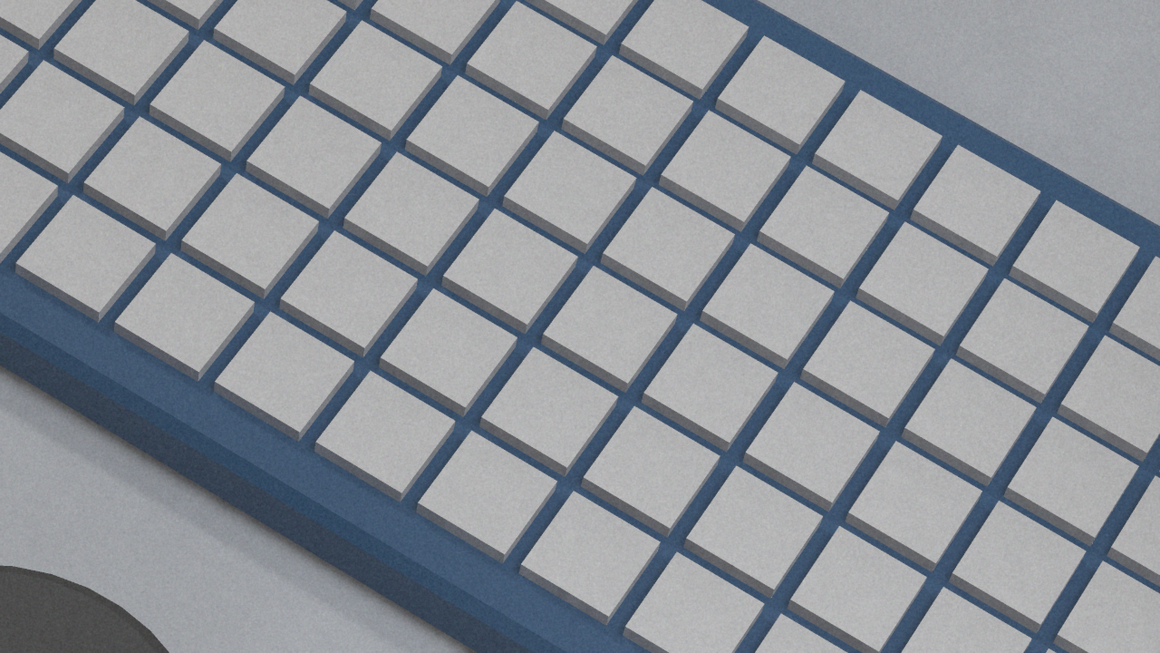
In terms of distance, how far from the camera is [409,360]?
0.662 m

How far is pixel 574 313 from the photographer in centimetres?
67.0

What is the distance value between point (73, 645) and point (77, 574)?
12.8cm

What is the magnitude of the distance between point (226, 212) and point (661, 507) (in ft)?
0.283

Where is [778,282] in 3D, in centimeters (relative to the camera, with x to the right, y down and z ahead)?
(3.2, -0.7, 67.9)

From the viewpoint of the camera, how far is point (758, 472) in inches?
26.09

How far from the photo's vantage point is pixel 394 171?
26.79 inches

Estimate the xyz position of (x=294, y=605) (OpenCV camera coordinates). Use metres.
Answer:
(-0.045, 0.044, 0.655)

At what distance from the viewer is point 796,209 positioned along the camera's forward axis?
0.687 meters

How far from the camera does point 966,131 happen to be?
70.3 cm

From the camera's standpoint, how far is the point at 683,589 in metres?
0.646

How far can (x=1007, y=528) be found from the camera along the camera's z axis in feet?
2.165

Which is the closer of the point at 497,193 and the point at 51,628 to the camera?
the point at 51,628

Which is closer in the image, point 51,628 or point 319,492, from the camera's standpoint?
point 51,628

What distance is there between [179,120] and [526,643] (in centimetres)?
10.7

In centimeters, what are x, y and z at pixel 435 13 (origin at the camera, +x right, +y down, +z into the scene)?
(-2.4, -5.3, 69.8)

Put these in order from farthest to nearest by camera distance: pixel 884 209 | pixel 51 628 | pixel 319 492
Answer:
pixel 884 209 > pixel 319 492 > pixel 51 628

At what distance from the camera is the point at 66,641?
1.727ft

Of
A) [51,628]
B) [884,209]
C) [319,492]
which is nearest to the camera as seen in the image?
[51,628]

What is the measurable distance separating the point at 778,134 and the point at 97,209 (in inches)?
4.50

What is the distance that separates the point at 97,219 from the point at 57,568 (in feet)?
0.188

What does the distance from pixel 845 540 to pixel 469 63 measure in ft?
0.347
